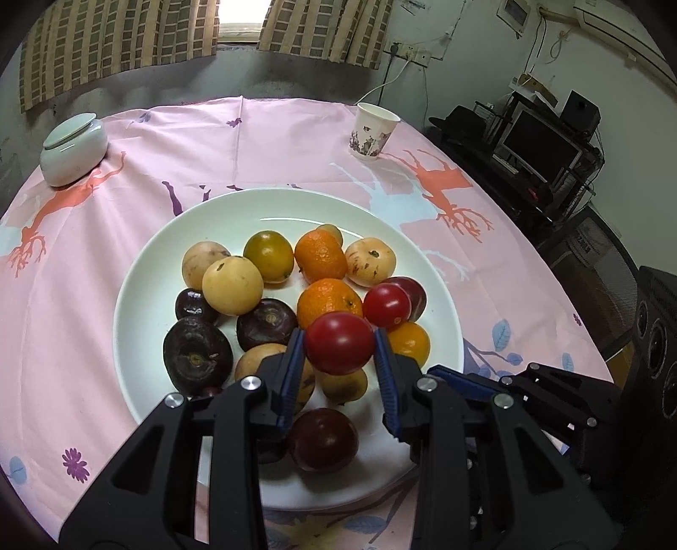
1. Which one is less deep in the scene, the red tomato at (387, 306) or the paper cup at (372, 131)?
The red tomato
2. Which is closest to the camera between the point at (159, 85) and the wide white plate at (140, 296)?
The wide white plate at (140, 296)
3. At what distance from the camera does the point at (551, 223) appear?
About 70.1 cm
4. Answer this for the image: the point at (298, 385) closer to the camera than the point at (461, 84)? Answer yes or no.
Yes
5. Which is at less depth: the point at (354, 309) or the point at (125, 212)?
The point at (354, 309)
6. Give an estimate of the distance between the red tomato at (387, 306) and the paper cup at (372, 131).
About 30.7 cm
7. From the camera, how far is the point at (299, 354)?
About 10.2 cm
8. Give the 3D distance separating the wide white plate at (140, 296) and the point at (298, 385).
About 14.1 cm
